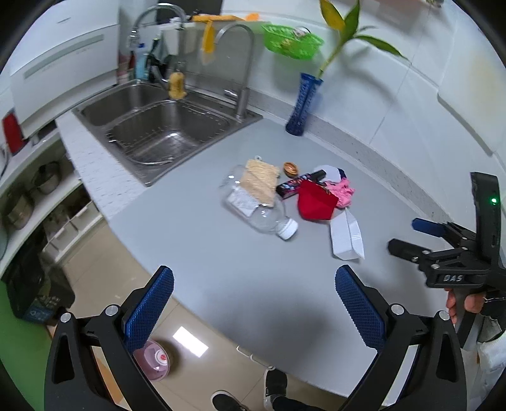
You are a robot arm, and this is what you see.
Q1. How wide is the red cloth at (317, 203), for grasping purposes?
A) 13 centimeters B) 6 centimeters C) 3 centimeters D) 28 centimeters
A1. B

Q2. Depth estimate for the red cloth at (317, 203), please.
A) 20 centimeters B) 30 centimeters
A2. B

